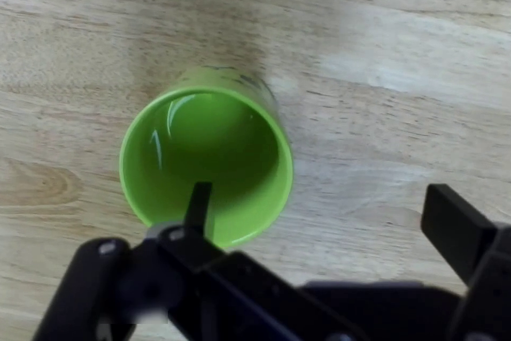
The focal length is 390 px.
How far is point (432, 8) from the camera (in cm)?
25.4
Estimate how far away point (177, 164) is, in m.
0.273
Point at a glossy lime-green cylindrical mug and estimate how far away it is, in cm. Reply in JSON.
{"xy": [206, 135], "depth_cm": 28.3}
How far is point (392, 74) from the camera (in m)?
0.268
